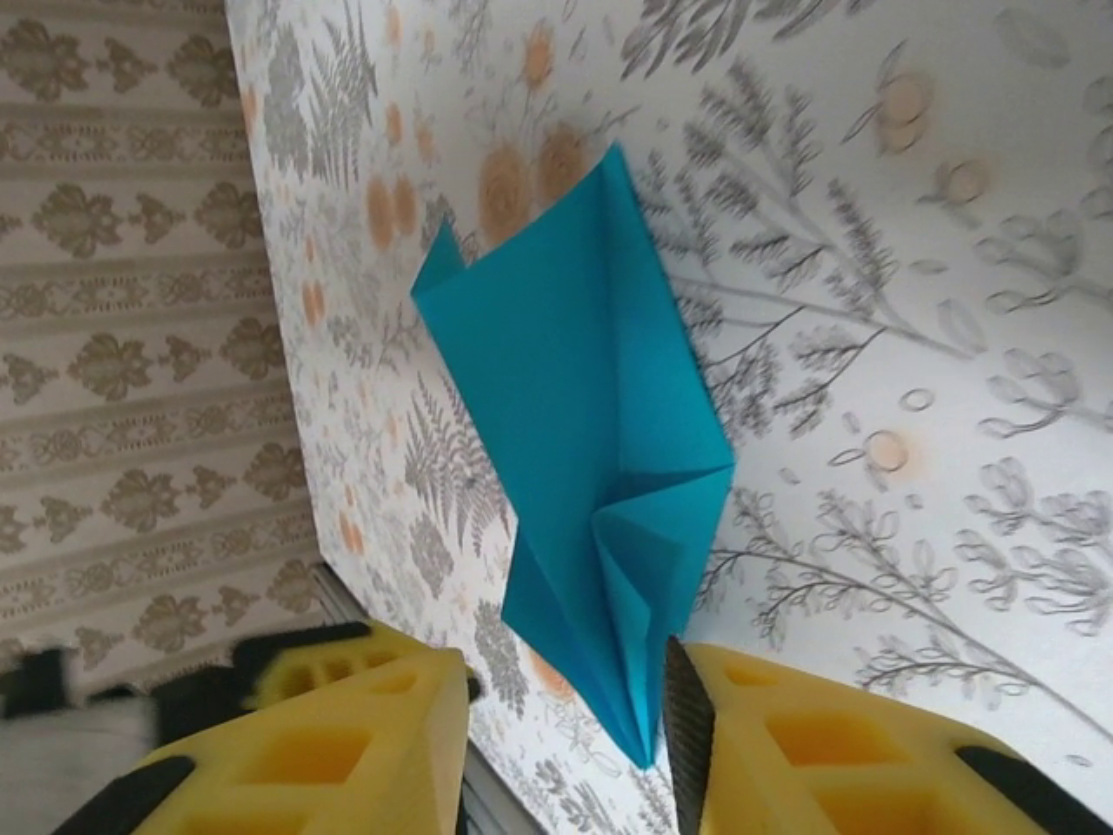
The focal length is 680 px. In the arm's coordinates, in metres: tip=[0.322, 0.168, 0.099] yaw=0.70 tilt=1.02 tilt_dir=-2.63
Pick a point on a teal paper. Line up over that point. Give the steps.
Teal paper: at (559, 334)
Where the gripper would land: (933, 521)
Error right in the picture ≈ -0.093 m
Error up in the picture ≈ 0.029 m
Picture right, in the arm's axes = (cos(yaw), sin(yaw)) = (cos(0.70), sin(0.70)) = (0.765, 0.644)
Picture up, in the arm's axes = (-sin(yaw), cos(yaw)) = (-0.644, 0.765)
Move = error right · picture right + error up · picture up = -0.093 · (0.765, 0.644) + 0.029 · (-0.644, 0.765) = (-0.090, -0.038) m
New position = tip + move = (0.322, 0.168) + (-0.090, -0.038) = (0.232, 0.130) m
Distance to move = √((-0.090)² + (-0.038)²) = 0.098 m
Lined up before moving (within 0.02 m)? 0.098 ≥ 0.02, so no
